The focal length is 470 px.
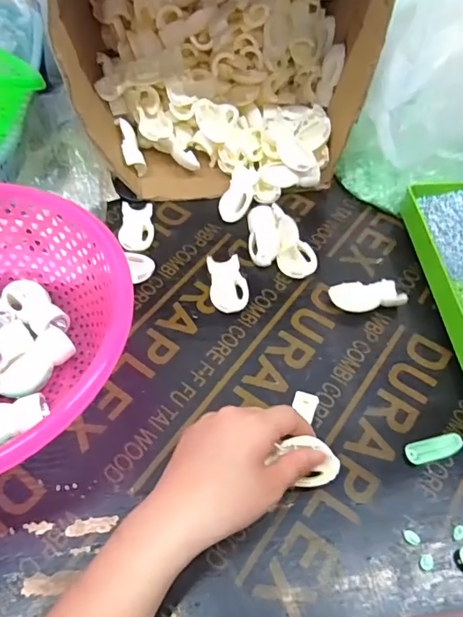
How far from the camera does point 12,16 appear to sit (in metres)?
0.541

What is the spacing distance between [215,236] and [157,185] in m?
0.094

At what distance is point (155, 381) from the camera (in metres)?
0.400

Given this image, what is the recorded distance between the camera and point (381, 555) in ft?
1.056

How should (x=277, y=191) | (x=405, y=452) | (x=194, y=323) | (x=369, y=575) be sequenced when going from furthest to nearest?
(x=277, y=191)
(x=194, y=323)
(x=405, y=452)
(x=369, y=575)

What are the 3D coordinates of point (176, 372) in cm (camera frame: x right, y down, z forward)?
(-4.8, 5.6, 40.5)

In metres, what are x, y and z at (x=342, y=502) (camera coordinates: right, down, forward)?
(0.082, 0.144, 0.342)

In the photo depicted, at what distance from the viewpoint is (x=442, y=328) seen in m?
0.432

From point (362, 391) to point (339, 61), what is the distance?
0.352m

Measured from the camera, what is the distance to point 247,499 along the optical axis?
28.1 cm

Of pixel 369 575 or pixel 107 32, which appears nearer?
pixel 369 575

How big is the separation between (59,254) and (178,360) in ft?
0.462

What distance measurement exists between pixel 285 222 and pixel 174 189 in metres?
0.142

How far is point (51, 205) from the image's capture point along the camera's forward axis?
38.9 centimetres

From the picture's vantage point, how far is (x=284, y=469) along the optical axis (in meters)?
0.305

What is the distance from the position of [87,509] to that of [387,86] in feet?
1.392

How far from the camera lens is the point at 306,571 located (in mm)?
315

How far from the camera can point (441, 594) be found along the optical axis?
30.9cm

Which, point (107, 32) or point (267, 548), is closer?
point (267, 548)

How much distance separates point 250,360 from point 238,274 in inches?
3.49

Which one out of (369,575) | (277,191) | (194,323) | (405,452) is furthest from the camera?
(277,191)

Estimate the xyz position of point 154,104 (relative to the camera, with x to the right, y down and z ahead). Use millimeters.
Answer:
(-85, -221, 524)
